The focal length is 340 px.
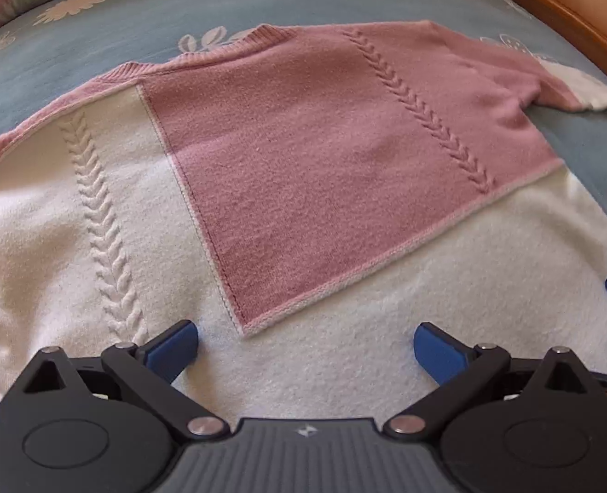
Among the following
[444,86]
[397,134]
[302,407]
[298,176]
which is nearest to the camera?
[302,407]

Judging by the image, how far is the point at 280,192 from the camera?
0.19 meters

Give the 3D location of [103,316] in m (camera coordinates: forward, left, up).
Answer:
(0.140, 0.094, -0.033)

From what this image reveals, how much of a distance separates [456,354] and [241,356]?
8.8cm

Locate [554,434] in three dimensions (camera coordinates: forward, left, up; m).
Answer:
(0.044, -0.046, -0.035)

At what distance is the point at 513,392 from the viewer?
0.268 feet

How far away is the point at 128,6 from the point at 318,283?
0.41 metres

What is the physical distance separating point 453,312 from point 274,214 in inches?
4.28

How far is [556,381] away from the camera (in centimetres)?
7.3

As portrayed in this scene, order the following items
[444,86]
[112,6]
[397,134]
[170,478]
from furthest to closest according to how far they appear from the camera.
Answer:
[112,6] > [444,86] > [397,134] > [170,478]

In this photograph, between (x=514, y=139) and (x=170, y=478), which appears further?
(x=514, y=139)

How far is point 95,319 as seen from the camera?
0.14m

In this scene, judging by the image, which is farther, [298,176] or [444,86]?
[444,86]

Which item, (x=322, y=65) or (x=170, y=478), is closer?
(x=170, y=478)

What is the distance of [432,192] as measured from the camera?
204mm

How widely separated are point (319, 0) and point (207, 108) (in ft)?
0.91

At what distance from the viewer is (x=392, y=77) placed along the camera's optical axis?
251 millimetres

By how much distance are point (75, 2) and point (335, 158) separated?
1.521 feet

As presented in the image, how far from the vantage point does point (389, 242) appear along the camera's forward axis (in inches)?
7.15

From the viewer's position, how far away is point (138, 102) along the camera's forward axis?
0.658ft

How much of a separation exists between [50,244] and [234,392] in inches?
4.92

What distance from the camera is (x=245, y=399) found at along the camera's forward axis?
133 millimetres

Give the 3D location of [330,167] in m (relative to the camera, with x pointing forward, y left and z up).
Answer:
(0.201, -0.016, 0.047)
